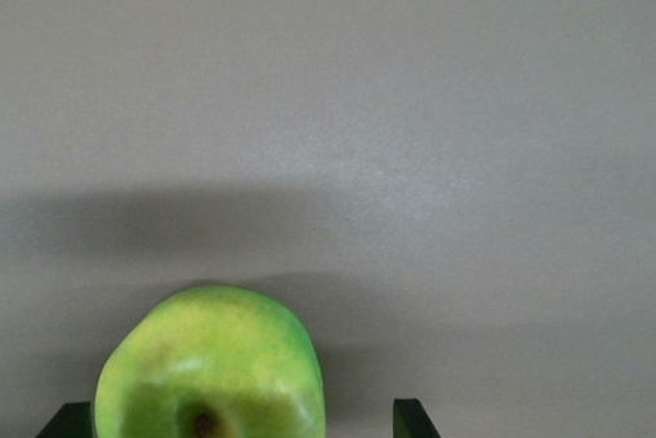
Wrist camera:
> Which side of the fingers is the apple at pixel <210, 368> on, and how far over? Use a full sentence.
Lining my fingers up with the apple at pixel <210, 368> takes a sideways move of 1.0 cm to the left.
